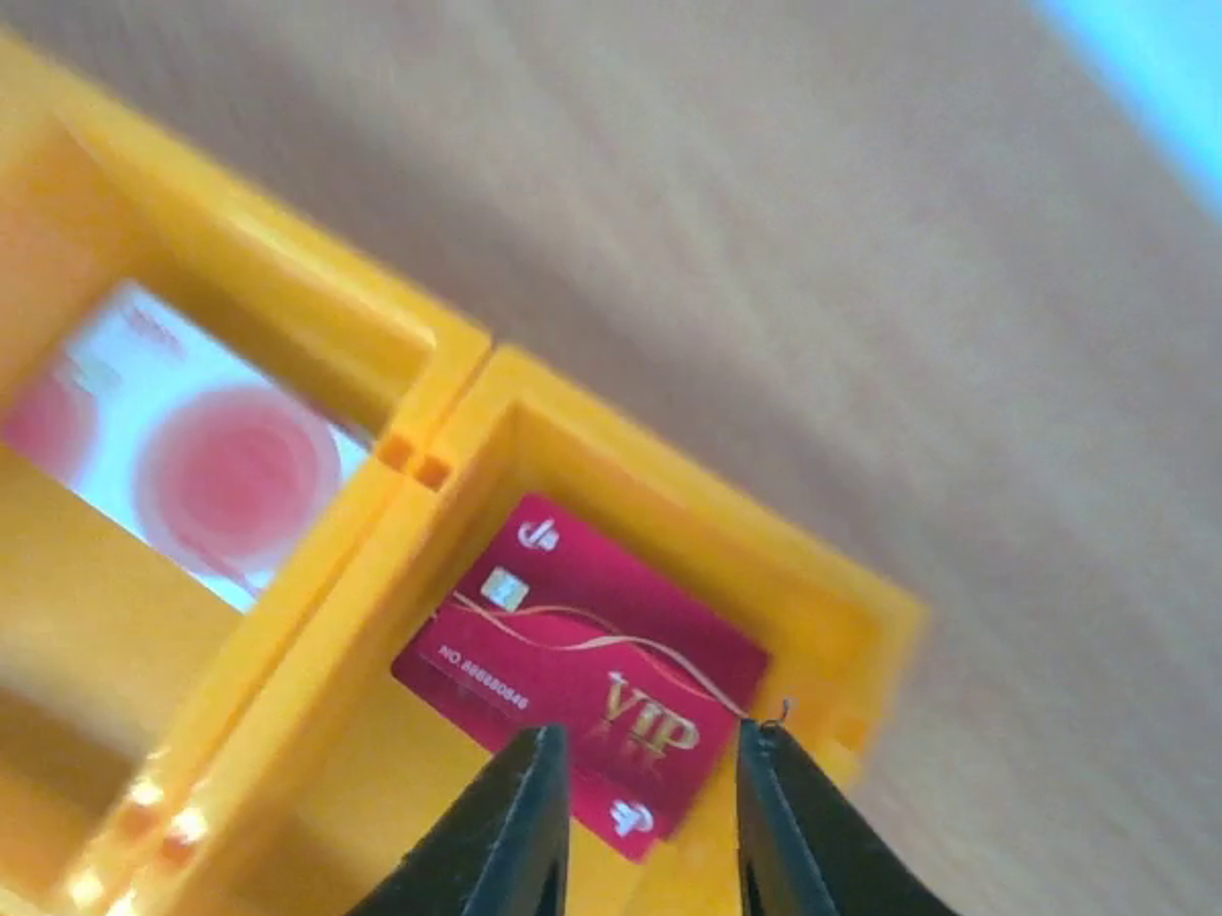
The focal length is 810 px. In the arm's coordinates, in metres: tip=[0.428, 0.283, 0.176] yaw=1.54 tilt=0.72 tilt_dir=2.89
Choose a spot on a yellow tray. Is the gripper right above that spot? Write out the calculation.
Yellow tray: pixel (103, 855)
Going straight down, the gripper lands at: (557, 717)
Offset right in the image ≈ -0.091 m
Offset up in the image ≈ -0.023 m
Image right, in the arm's axes = (cos(yaw), sin(yaw)) = (cos(1.54), sin(1.54)) = (0.031, 1.000)
Image up, in the arm's axes = (-sin(yaw), cos(yaw)) = (-1.000, 0.031)
Move = offset right × image right + offset up × image up = -0.091 × (0.031, 1.000) + (-0.023) × (-1.000, 0.031) = (0.020, -0.092) m
New position = tip + move = (0.428, 0.283) + (0.020, -0.092) = (0.448, 0.191) m
Distance to move = √(0.020² + (-0.092)²) = 0.094 m
Lined up (within 0.02 m)? 0.094 ≥ 0.02, so no
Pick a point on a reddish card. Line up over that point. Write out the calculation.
Reddish card: pixel (559, 631)
Going straight down, the gripper lands at: (557, 717)
Offset right in the image ≈ -0.003 m
Offset up in the image ≈ 0.024 m
Image right, in the arm's axes = (cos(yaw), sin(yaw)) = (cos(1.54), sin(1.54)) = (0.031, 1.000)
Image up, in the arm's axes = (-sin(yaw), cos(yaw)) = (-1.000, 0.031)
Move = offset right × image right + offset up × image up = -0.003 × (0.031, 1.000) + 0.024 × (-1.000, 0.031) = (-0.024, -0.002) m
New position = tip + move = (0.428, 0.283) + (-0.024, -0.002) = (0.404, 0.281) m
Distance to move = √((-0.024)² + (-0.002)²) = 0.024 m
Lined up before the move (within 0.02 m)? 0.024 ≥ 0.02, so no
